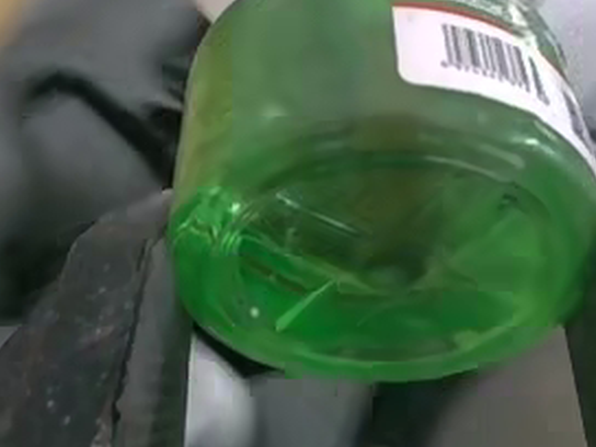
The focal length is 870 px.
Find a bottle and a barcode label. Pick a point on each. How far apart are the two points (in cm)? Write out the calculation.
Bottle: at (386, 218), depth ≈ 8.2 cm
Barcode label: at (445, 51), depth ≈ 8.1 cm
Offset in the image plane ≈ 1.7 cm
Depth offset = 8.2 − 8.1 = 0.1 cm
Straight-line distance = √(offset in the image plane² + depth offset²) = √(1.7² + 0.1²) = 1.7 cm
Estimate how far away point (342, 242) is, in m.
0.08
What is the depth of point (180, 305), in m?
0.09
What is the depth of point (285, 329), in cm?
9.1
